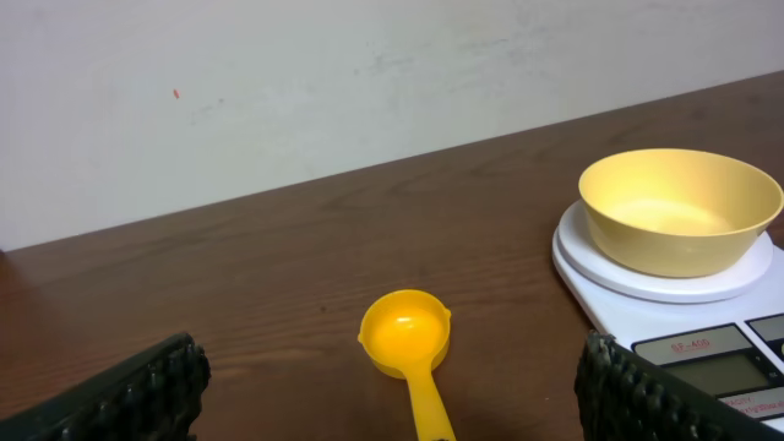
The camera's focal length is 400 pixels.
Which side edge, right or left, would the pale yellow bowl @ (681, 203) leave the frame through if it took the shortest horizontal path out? right
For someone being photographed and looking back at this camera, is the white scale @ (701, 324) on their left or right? left
